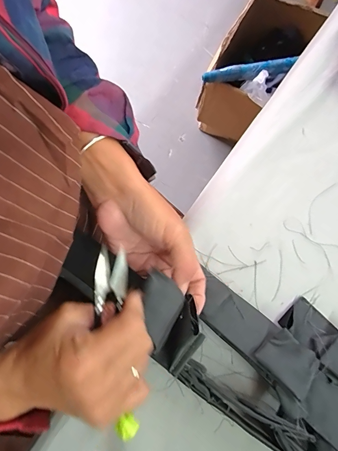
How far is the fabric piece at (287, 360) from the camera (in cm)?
28.1
